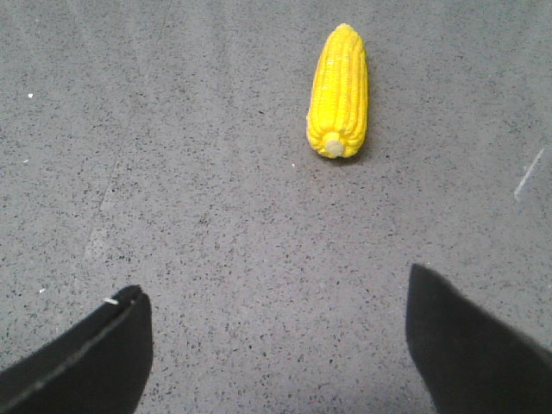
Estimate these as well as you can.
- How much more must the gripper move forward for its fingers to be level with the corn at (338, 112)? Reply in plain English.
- Looking down the gripper's axis, the fingertips are behind the corn at (338, 112) by 0.246 meters.
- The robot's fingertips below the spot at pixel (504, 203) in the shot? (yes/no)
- Yes.
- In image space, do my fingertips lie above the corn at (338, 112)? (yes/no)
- No.
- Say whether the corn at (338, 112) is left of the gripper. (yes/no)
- no
